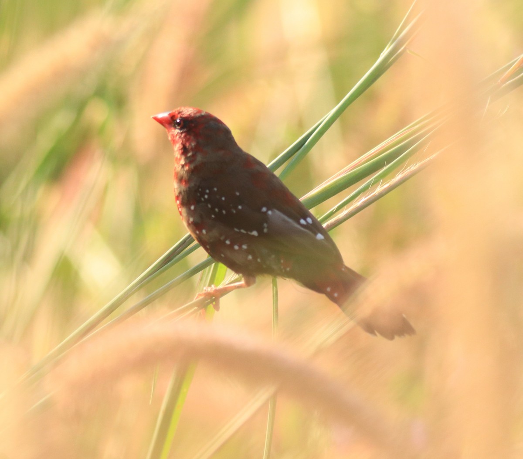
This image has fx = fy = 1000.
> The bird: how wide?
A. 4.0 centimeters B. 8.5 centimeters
A
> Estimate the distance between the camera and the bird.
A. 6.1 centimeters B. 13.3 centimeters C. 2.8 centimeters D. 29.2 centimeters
D
